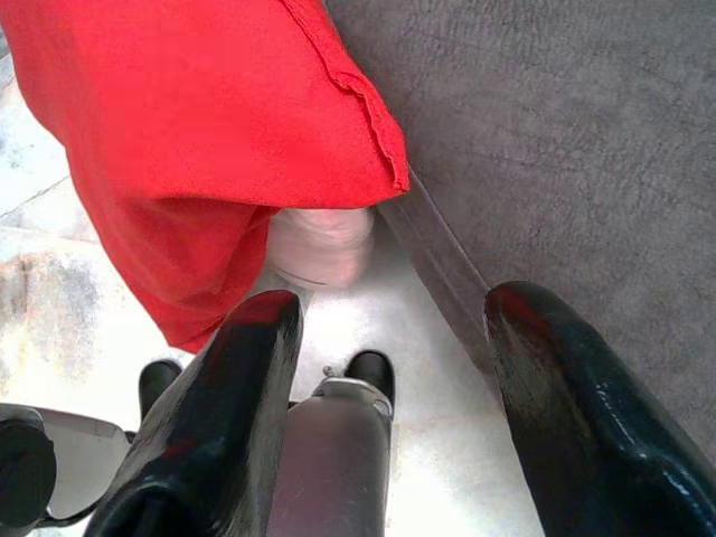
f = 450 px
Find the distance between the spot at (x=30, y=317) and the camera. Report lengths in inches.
Approximately 27.9 inches
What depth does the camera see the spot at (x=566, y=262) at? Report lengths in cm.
Approximately 21.9 centimetres
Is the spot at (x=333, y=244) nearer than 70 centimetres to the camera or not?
Yes
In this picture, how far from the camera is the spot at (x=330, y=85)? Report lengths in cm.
Approximately 20.6 centimetres
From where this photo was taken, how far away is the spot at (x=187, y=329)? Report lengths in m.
Approximately 0.475 metres
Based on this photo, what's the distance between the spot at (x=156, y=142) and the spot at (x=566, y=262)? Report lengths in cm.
Approximately 20.4 centimetres
